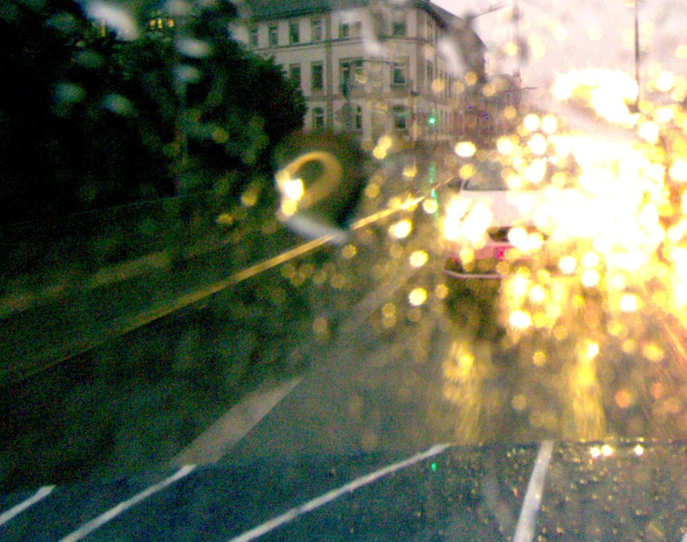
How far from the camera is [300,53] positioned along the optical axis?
5223 cm

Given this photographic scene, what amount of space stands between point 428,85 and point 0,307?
45056 millimetres

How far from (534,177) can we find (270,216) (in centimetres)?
579

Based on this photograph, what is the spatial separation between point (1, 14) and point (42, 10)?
1.18 feet

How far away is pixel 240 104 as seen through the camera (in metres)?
11.8

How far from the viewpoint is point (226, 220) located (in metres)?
9.50

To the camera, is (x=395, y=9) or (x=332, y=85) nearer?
(x=395, y=9)

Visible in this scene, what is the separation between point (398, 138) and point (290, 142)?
1395 inches

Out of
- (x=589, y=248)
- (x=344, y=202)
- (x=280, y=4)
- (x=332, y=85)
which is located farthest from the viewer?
(x=280, y=4)

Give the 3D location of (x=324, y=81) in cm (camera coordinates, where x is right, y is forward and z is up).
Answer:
(-163, 5143, 1554)

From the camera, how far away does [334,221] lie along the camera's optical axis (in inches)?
517

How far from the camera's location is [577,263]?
5799mm

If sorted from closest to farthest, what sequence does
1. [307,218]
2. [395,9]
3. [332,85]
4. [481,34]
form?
1. [307,218]
2. [395,9]
3. [332,85]
4. [481,34]

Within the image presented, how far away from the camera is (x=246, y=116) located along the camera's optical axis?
1188 cm

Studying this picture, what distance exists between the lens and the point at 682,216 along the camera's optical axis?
1022 cm

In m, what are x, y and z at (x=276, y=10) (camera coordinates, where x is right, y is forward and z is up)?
(-5.84, 53.41, 22.31)

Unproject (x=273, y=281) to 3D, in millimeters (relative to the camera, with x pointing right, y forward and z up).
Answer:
(-760, 8375, -103)

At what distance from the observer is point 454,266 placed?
19.5 ft

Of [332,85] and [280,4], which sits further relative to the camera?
[280,4]

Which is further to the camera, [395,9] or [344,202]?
[395,9]

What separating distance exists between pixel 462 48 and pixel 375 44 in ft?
72.3

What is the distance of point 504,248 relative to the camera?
5.72 m

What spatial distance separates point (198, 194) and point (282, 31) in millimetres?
46489
